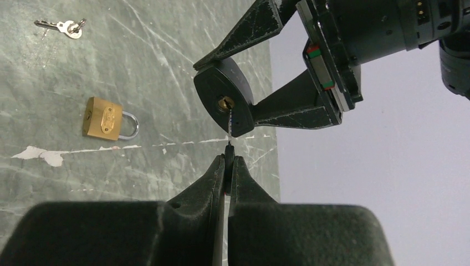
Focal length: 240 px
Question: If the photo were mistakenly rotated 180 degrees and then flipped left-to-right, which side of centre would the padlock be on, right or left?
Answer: Left

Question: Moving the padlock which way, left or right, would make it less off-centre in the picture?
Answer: Right

